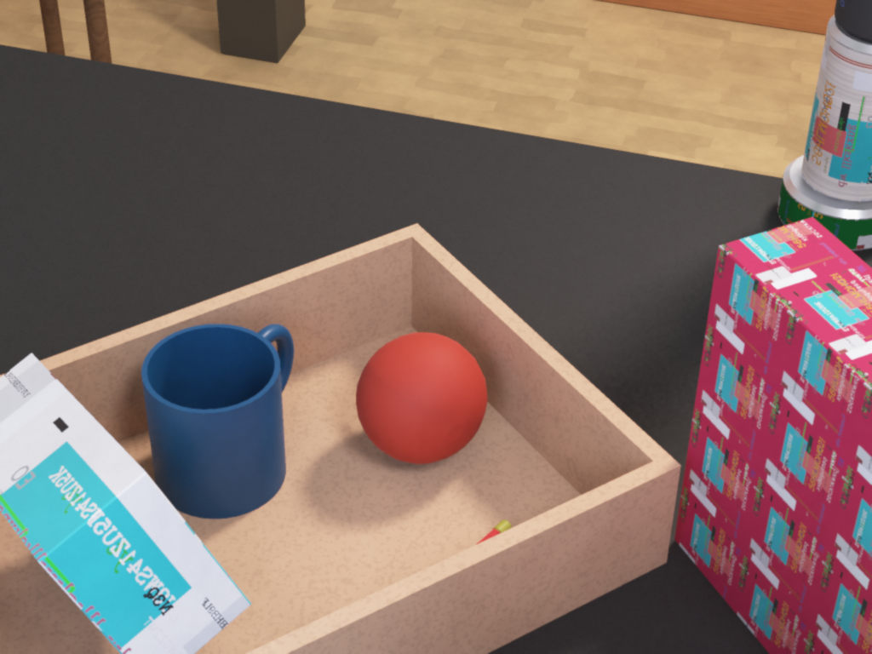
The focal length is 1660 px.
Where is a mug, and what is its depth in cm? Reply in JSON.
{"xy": [220, 442], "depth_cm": 91.0}
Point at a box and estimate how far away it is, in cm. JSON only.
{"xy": [105, 524], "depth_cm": 74.3}
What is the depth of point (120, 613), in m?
0.761
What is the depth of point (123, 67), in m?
1.342
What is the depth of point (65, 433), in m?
0.801
